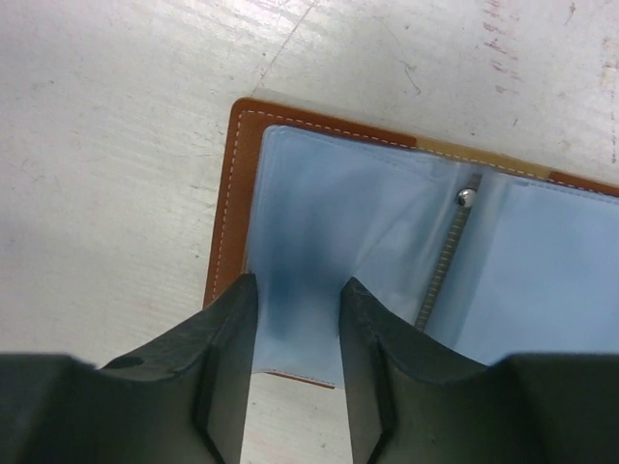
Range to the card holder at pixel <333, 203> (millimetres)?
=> Approximately 139 mm.
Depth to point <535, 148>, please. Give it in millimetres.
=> Approximately 133 mm.
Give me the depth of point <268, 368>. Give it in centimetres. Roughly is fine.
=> Approximately 17 cm.
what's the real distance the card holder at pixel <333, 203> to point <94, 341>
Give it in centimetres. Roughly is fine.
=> Approximately 12 cm.
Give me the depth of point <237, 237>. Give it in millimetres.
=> Approximately 149 mm.
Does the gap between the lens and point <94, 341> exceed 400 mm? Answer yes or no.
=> No.
